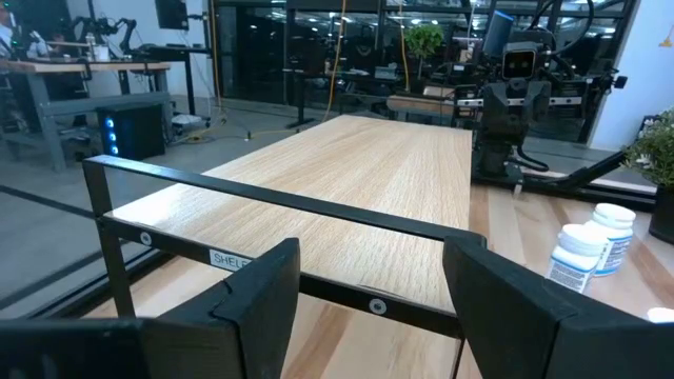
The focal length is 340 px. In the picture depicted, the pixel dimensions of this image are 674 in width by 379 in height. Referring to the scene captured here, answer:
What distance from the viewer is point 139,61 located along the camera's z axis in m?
2.81

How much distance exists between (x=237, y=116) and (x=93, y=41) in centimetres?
176.9

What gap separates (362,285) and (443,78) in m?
2.10

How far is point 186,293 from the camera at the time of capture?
35.2cm

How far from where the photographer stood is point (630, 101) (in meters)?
3.57

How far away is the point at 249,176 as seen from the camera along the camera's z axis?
0.870 feet

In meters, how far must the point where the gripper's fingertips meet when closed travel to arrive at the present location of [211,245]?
0.10

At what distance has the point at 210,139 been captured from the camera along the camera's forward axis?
3.61 m

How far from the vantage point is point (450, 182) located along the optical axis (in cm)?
27.7

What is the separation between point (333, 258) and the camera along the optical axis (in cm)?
16.7

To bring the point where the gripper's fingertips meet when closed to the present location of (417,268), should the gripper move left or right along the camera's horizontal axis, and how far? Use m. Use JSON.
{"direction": "right", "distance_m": 0.027}

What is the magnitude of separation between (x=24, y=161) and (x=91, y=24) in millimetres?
1295

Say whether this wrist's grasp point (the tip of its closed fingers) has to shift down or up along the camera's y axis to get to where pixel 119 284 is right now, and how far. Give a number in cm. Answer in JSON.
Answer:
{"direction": "down", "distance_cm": 3.8}

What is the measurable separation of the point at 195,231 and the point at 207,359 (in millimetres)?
147

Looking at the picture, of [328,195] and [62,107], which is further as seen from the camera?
[62,107]

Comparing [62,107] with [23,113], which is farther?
[23,113]

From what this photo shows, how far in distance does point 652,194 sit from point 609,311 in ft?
2.58

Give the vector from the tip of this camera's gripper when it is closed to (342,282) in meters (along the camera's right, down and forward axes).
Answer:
(-0.009, 0.021, 0.042)

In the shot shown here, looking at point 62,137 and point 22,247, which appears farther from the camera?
point 62,137

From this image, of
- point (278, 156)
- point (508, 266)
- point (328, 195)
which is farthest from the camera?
point (278, 156)

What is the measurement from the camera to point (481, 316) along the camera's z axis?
8.2 cm

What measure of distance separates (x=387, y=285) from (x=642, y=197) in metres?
0.73

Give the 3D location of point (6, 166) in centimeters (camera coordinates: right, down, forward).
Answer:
(-261.7, -20.8, 265.2)

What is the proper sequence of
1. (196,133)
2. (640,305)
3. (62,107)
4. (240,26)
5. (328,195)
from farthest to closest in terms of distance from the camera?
(240,26), (196,133), (62,107), (640,305), (328,195)

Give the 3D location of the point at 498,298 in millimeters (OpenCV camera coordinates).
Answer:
(35, 23, 75)

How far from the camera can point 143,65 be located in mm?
2814

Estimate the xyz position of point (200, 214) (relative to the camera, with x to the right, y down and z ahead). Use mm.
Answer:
(-82, 12, 201)
